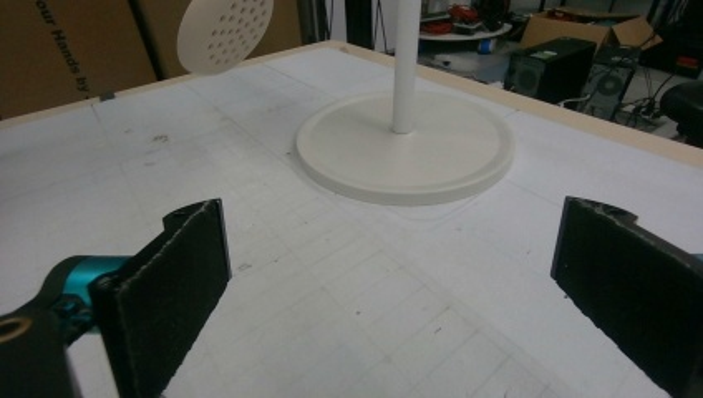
Give the depth of the surface at (131, 266) relative to the camera.
A) 10.4 inches
B) 1.2 inches
C) 5.1 inches
D) 2.5 inches
-> D)
What's the z-distance of the surface at (468, 47) from the camera?
A) 308.8 inches
B) 118.1 inches
C) 191.0 inches
D) 499.2 inches
-> B)
depth from camera for the surface at (373, 150)
A) 6.8 inches
B) 12.9 inches
-> B)
Depth reading at the surface at (161, 35)?
A) 28.0 inches
B) 61.5 inches
-> B)
